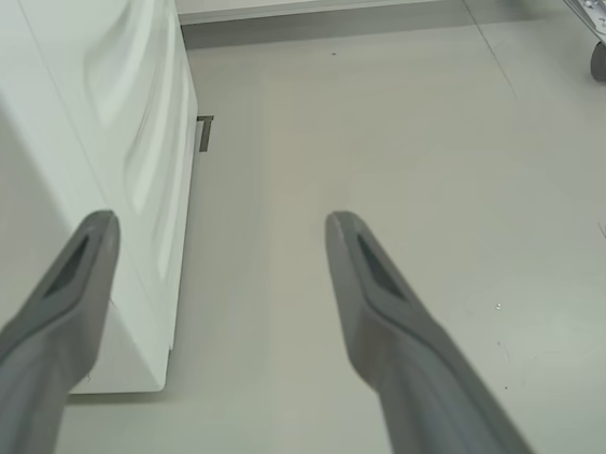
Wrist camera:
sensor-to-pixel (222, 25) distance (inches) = 38.5
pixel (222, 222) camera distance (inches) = 25.8
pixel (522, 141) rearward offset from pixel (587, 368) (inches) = 8.1
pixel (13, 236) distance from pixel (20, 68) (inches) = 4.2
